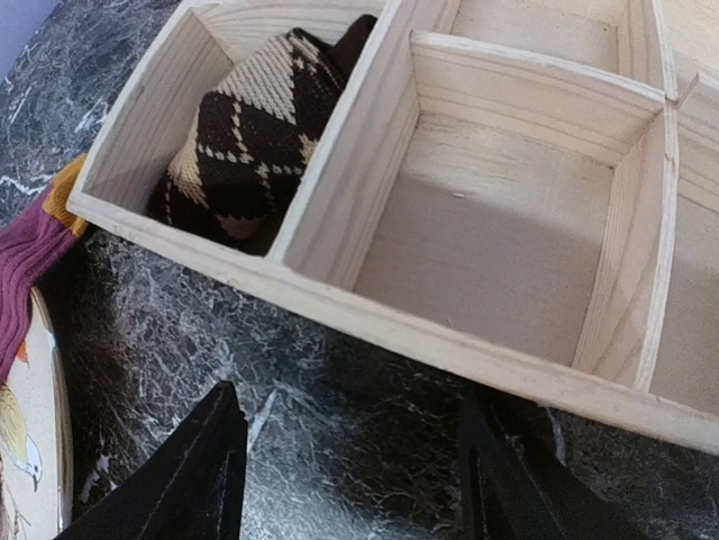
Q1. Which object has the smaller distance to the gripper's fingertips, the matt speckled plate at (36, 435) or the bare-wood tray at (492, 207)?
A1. bare-wood tray

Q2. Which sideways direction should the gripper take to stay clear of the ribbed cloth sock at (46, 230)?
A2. right

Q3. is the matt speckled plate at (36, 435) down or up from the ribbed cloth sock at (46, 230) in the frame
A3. down

